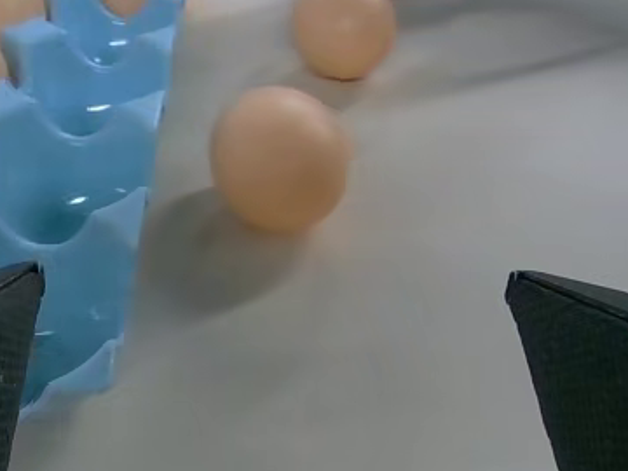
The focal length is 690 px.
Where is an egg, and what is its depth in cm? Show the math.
Location: (281, 149)
Edges: (230, 108), (331, 210)
Size in the image = √((331 − 230)² + (210 − 108)²) = 144 px
Real size ≈ 4.3 cm
Distance = focal length × real size / size in the image = 690 × 4.3 / 144 = 20.6 cm
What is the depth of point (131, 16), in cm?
28.2
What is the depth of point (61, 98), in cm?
22.1
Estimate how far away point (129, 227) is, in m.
0.162
